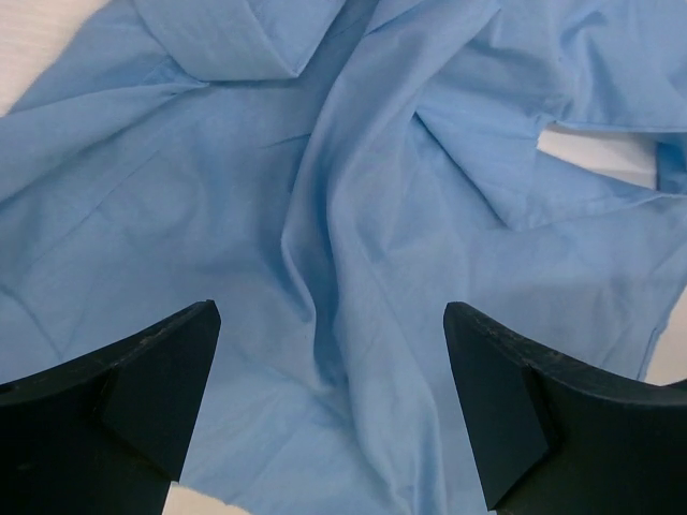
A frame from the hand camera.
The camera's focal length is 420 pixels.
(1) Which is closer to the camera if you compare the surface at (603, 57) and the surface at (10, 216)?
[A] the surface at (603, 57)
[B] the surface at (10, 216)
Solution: [B]
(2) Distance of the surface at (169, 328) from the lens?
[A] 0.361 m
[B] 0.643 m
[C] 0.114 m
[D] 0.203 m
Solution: [C]
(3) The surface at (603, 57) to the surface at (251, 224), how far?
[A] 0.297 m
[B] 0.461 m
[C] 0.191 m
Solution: [A]
